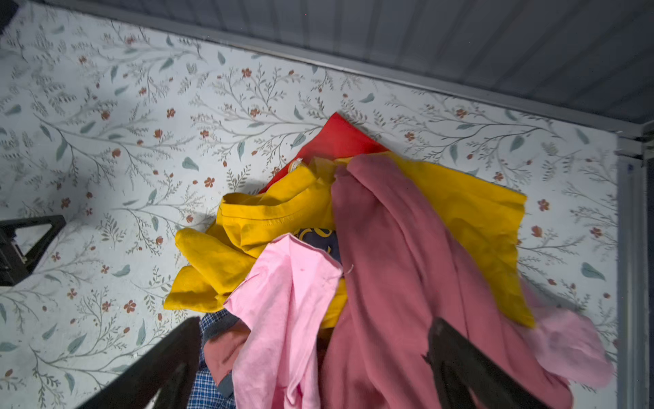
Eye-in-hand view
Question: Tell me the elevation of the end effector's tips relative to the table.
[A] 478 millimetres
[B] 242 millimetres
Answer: [B] 242 millimetres

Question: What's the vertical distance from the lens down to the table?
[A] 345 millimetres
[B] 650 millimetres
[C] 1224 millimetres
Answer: [A] 345 millimetres

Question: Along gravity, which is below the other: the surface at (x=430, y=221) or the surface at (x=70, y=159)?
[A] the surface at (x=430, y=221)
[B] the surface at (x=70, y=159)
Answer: [B] the surface at (x=70, y=159)

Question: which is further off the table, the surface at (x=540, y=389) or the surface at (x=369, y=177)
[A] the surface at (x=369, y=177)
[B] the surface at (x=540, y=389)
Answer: [B] the surface at (x=540, y=389)

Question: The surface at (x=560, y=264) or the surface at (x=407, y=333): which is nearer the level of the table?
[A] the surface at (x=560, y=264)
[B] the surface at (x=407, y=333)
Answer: [A] the surface at (x=560, y=264)

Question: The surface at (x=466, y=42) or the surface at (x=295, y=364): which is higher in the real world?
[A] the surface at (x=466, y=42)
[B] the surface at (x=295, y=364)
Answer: [B] the surface at (x=295, y=364)

